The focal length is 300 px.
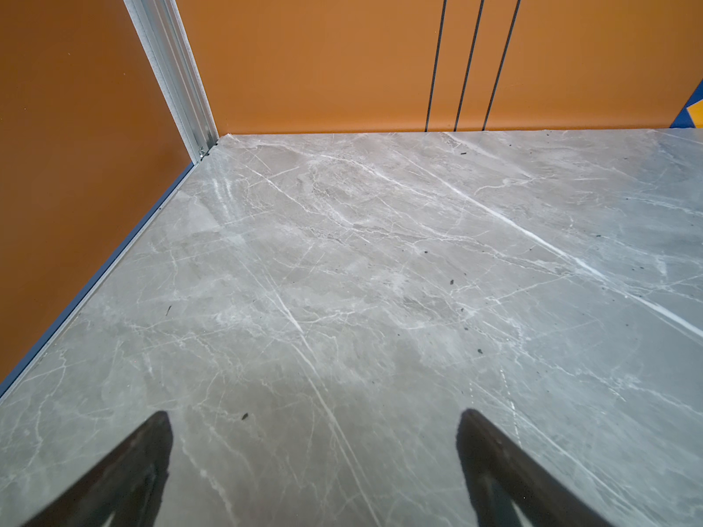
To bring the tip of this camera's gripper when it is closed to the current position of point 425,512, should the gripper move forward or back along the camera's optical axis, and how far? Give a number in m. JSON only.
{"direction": "forward", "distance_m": 0.048}

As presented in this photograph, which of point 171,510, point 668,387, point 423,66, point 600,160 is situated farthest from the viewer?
point 423,66

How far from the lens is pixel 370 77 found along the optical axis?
1.258ft

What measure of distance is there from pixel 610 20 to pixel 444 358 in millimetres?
387

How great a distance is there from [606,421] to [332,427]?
14.0cm

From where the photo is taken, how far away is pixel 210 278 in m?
0.24

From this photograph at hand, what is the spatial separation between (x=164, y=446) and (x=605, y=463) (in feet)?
0.63

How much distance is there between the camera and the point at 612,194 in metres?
0.29

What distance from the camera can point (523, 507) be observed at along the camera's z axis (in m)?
0.07

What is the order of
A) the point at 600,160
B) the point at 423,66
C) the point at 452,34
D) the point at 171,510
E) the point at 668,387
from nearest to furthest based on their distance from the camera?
the point at 171,510, the point at 668,387, the point at 600,160, the point at 452,34, the point at 423,66

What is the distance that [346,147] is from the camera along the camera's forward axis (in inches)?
14.58

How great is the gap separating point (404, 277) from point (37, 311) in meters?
0.33

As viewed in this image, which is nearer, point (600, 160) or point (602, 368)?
point (602, 368)

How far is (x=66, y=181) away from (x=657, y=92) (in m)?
0.65

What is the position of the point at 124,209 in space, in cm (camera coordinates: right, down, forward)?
(-27.5, -6.1, 32.7)

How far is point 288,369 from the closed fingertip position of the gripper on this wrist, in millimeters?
97

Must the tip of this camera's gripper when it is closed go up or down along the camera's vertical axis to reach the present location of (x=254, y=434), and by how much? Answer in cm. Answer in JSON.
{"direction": "down", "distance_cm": 4.0}

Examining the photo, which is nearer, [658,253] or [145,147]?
[658,253]

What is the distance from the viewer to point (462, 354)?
0.19 m

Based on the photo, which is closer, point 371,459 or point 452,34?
point 371,459

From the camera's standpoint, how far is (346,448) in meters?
0.16

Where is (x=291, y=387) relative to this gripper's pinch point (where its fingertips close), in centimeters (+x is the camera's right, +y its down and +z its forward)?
(-2.6, 2.1, 8.4)

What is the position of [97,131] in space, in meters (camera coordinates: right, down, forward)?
(-0.274, -0.133, 0.288)

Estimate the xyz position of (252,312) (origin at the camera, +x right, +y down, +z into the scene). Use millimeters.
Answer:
(-74, 34, 214)

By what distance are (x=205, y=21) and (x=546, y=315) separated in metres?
0.46

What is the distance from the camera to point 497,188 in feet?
0.99

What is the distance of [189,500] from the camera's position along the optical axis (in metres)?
0.14
